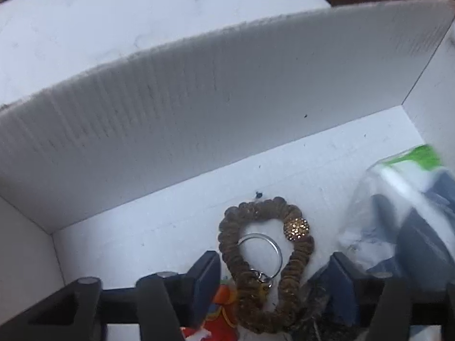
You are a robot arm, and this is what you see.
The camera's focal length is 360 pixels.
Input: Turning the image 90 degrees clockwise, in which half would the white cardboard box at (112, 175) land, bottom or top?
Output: Top
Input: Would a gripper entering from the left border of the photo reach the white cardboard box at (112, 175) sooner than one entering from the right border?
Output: Yes
